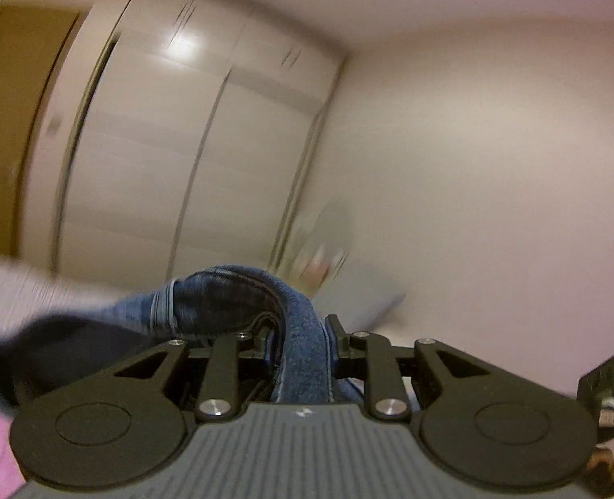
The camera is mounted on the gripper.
Of pixel (x=277, y=254) and pixel (x=172, y=147), the shallower in depth is pixel (x=172, y=147).
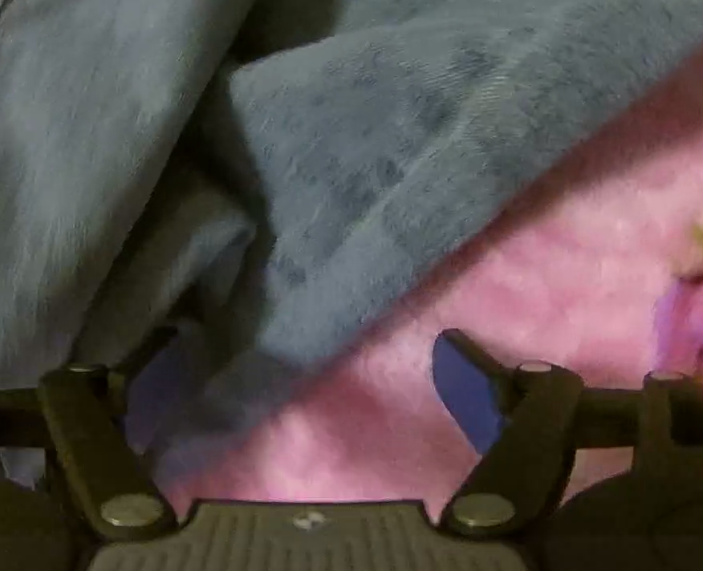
Of pixel (x=124, y=483) and pixel (x=577, y=322), the shallower in depth is pixel (x=124, y=483).
